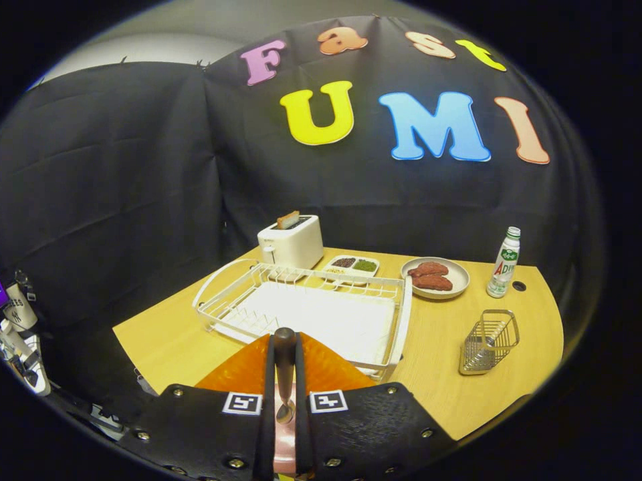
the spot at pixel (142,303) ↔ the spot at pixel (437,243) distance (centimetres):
126.9
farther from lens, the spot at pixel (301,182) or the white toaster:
spot at pixel (301,182)
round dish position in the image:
(461,280)
